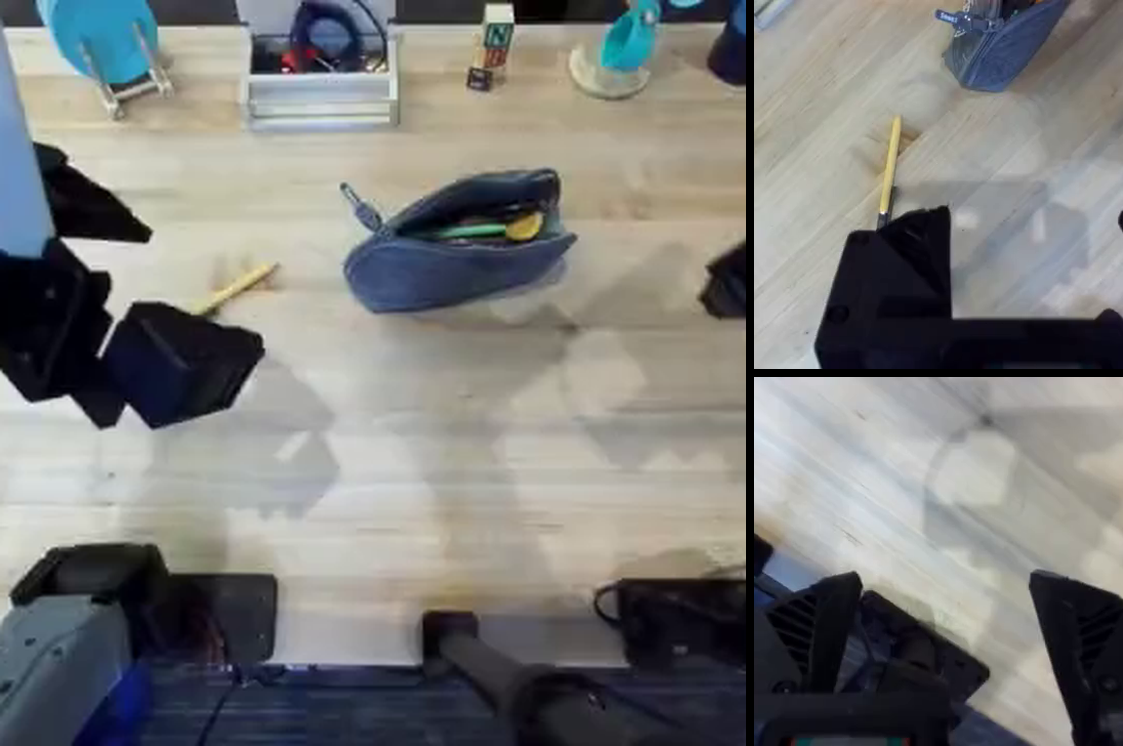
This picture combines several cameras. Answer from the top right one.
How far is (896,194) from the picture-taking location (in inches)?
17.01

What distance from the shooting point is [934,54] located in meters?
0.443

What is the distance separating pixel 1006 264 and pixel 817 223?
0.724 ft

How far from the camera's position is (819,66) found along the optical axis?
1.468 feet

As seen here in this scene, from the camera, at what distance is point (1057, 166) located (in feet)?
1.397

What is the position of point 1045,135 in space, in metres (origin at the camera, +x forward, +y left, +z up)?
(0.429, -0.124, 0.056)

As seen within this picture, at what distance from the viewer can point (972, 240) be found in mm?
424

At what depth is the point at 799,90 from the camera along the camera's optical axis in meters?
0.446

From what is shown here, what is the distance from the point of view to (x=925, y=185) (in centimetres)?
43.1

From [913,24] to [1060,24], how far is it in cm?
17.3

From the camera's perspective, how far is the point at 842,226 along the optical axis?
43.2 cm

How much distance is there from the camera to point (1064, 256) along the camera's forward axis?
41.8 centimetres

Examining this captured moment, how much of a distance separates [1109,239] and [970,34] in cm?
26.9

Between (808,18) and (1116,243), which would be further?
(808,18)

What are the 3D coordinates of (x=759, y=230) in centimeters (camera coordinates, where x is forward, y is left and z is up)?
(43.6, 20.5, -5.3)

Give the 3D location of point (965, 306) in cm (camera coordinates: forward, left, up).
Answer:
(41.8, -3.1, -13.8)

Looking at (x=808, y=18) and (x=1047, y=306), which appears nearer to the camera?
(x=1047, y=306)

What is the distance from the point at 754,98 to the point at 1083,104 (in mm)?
385

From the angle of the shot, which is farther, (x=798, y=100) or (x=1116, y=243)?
(x=798, y=100)

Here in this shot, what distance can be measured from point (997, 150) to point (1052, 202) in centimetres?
8.6

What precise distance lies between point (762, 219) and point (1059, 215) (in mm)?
340
